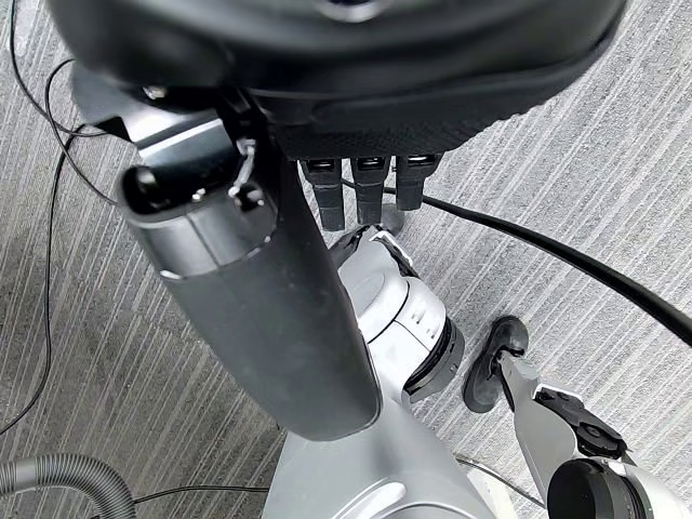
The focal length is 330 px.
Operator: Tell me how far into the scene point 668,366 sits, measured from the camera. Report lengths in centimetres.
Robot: 58.5
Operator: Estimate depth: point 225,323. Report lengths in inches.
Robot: 3.2
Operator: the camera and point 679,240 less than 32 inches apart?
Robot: yes
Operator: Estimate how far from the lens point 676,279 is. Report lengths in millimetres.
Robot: 555
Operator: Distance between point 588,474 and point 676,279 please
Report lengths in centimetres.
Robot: 46.5
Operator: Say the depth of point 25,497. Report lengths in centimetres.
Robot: 84.9
